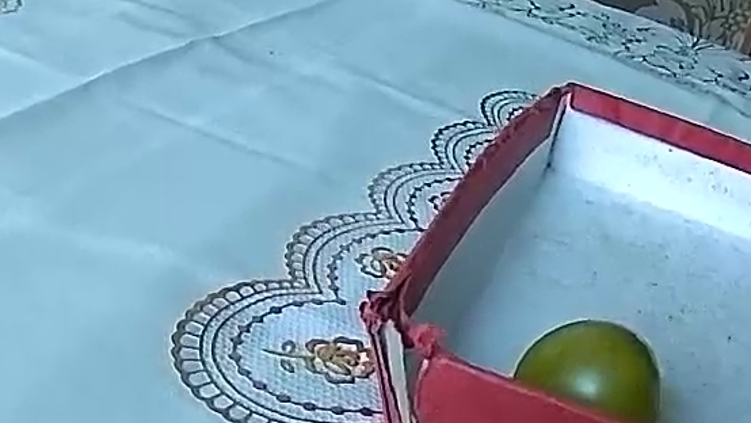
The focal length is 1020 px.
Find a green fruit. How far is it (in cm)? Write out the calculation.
Location: (591, 362)
Edges: (534, 343), (659, 386)
Size in the image = √((659 - 534)² + (386 - 343)²) = 132 px
Real size ≈ 3.0 cm
Distance from the camera = focal length · real size / size in the image = 1020 · 3.0 / 132 = 23.2 cm
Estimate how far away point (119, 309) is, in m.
0.244
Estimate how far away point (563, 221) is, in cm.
35.1
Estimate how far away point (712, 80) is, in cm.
58.4
